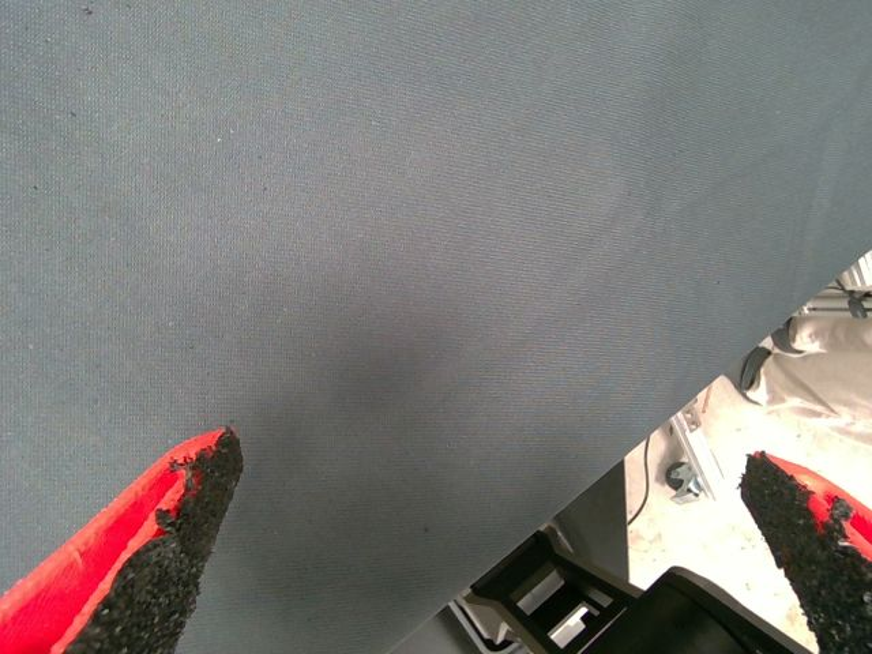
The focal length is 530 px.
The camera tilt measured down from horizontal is 70°.
